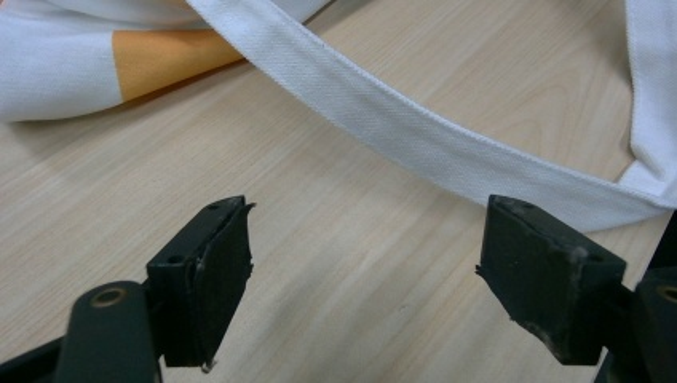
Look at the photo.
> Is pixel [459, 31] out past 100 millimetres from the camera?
yep
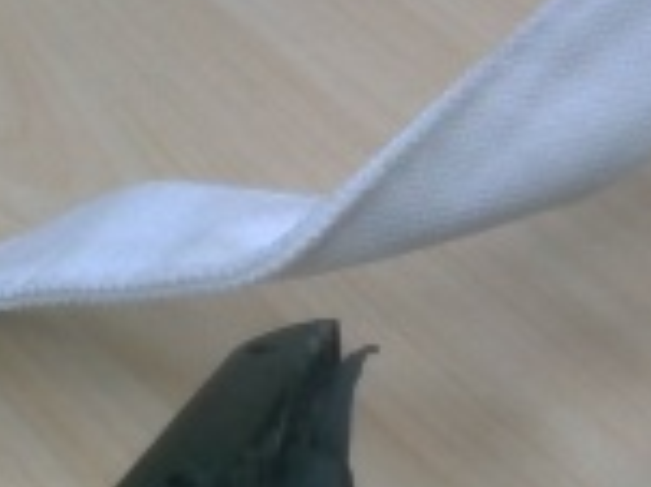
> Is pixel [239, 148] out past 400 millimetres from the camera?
nope
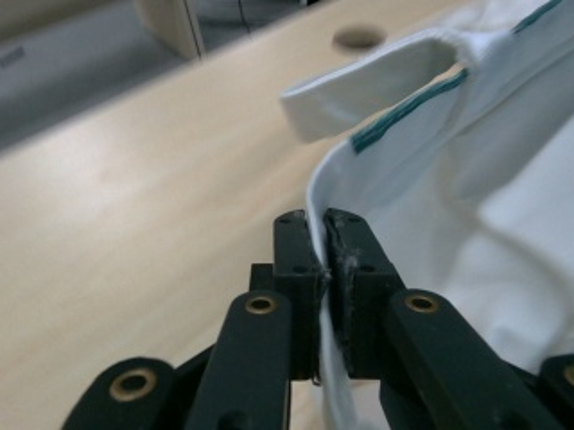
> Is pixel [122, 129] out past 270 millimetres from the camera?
yep
